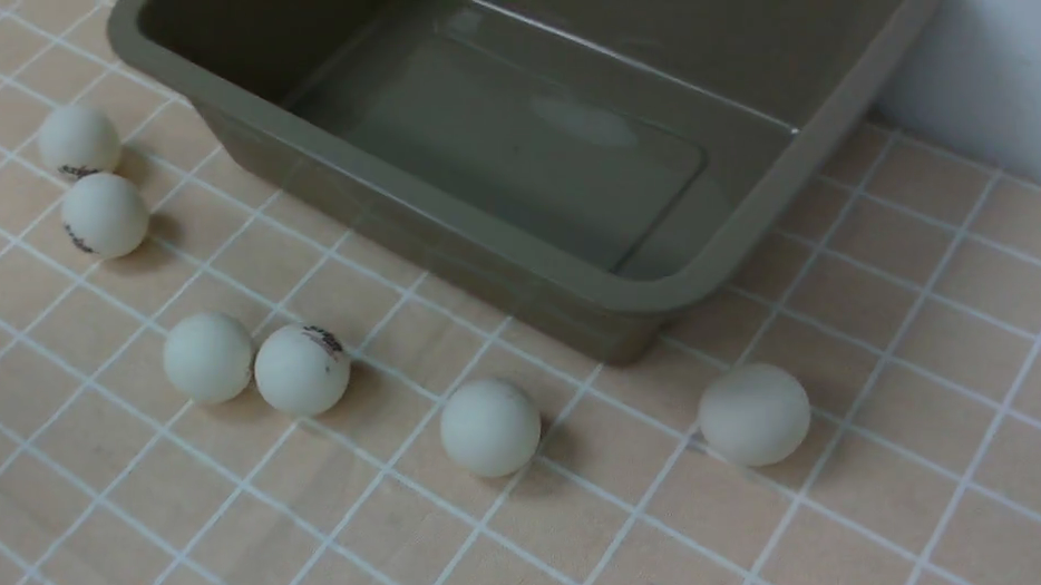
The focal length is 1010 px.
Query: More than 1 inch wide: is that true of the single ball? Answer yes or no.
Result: yes
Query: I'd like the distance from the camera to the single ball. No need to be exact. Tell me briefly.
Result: Close to 15 inches.
